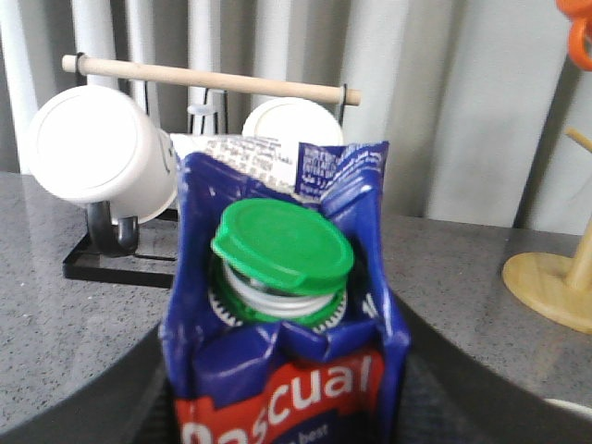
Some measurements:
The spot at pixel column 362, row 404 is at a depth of 0.094 m.
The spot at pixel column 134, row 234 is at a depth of 0.361 m.
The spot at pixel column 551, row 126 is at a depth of 0.548 m.
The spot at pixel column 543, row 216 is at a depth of 0.593 m.
